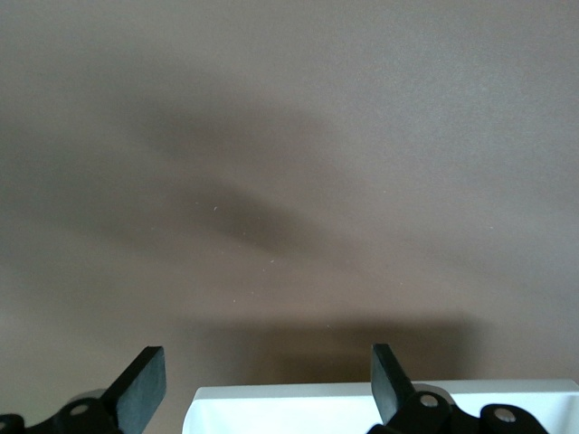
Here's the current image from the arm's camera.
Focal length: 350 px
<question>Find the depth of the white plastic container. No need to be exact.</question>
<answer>Somewhere near 23 cm.</answer>
